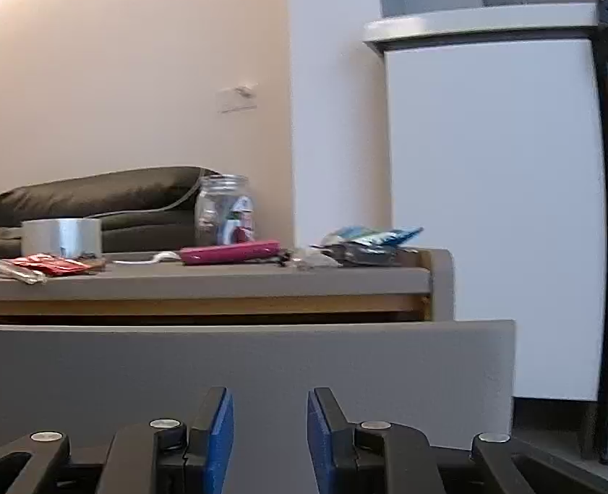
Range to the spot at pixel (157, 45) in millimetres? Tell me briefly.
Estimated at 2080 mm.
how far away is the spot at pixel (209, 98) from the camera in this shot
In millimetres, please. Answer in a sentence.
It's 1988 mm away.
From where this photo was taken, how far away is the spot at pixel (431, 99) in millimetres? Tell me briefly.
1079 mm from the camera.
